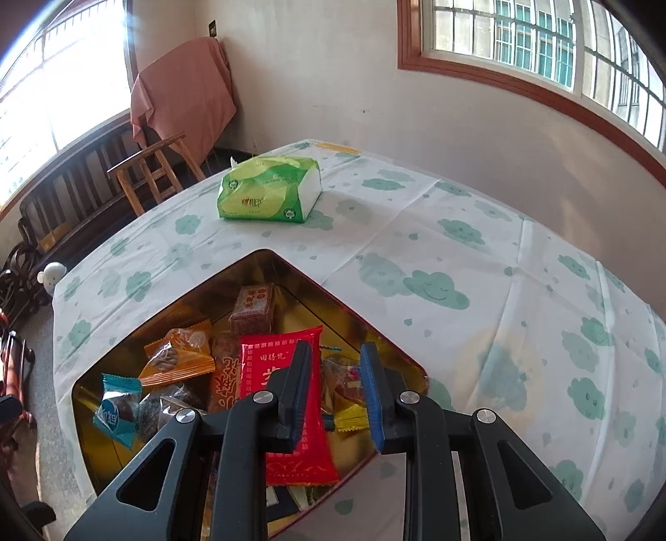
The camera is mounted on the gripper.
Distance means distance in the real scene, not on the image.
**Question:** How much distance lies between the spot at pixel <305, 125> and the spot at pixel <287, 66>, point to point? No need to be exact.
**Answer:** 45 centimeters or so.

**Question:** What's the distance from my viewpoint to the spot at pixel <158, 265>? No need to be exact.
**Answer:** Roughly 29 centimeters from the viewpoint.

**Question:** Would you say the spot at pixel <279, 288> or the spot at pixel <305, 125> is farther from the camera?
**Answer:** Looks like the spot at pixel <305, 125>.

**Question:** depth of the spot at pixel <287, 66> relative to the spot at pixel <453, 408>, how much more
No need to be exact.
**Answer:** The gap is 101 centimeters.

**Question:** How far into the scene is the spot at pixel <341, 374>, counting from the camera? No need to be exact.
**Answer:** Close to 16 centimeters.

**Question:** The spot at pixel <423, 190>: less than 23 centimeters from camera? Reply YES or NO.
**Answer:** NO.

**Question:** Checking: how far is the spot at pixel <279, 288> from the spot at pixel <423, 190>? No need to be exact.
**Answer:** Somewhere around 29 centimeters.

